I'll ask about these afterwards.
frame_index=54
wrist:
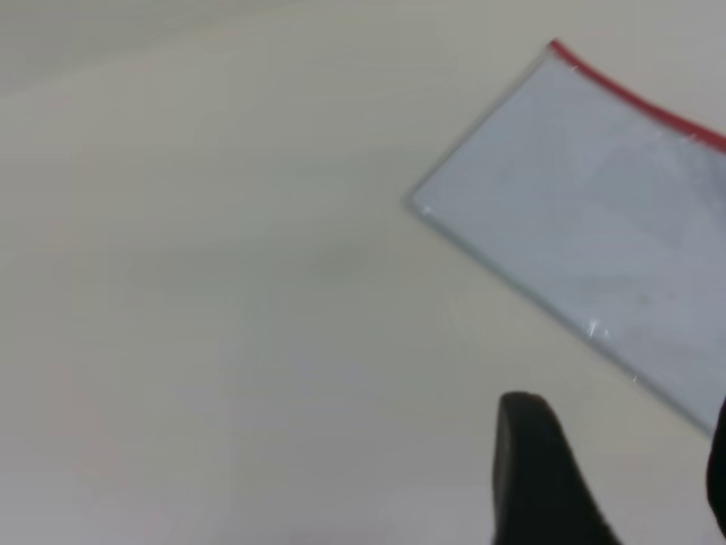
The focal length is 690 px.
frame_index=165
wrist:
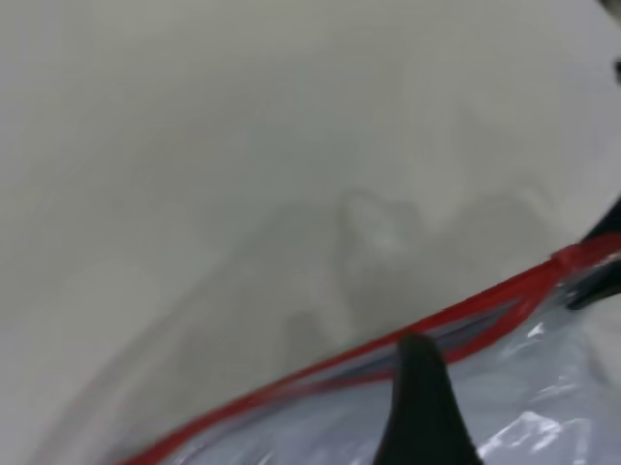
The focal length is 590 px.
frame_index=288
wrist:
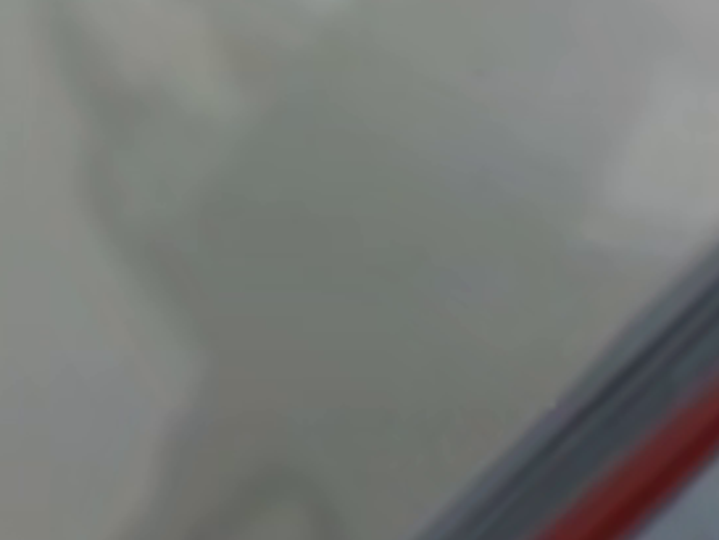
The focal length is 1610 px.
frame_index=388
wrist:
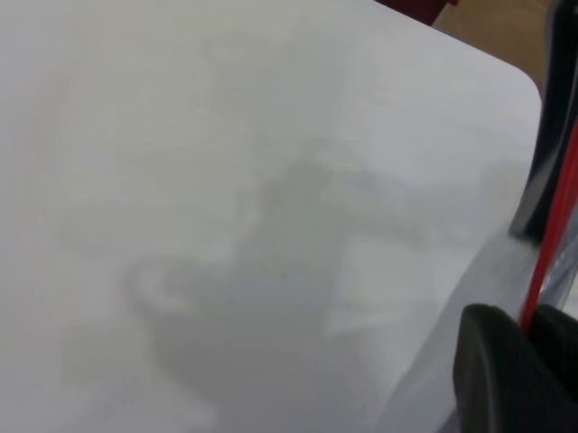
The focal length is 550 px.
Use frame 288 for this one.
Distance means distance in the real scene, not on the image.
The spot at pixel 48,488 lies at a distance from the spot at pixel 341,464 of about 0.060 m.
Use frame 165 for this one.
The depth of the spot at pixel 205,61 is 0.402 m.
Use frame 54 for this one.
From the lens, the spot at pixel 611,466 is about 0.508 m away.
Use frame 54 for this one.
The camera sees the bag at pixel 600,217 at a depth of 0.605 m.
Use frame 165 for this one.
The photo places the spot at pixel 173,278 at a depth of 0.323 m.
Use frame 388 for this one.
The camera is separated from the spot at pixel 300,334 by 0.349 m.
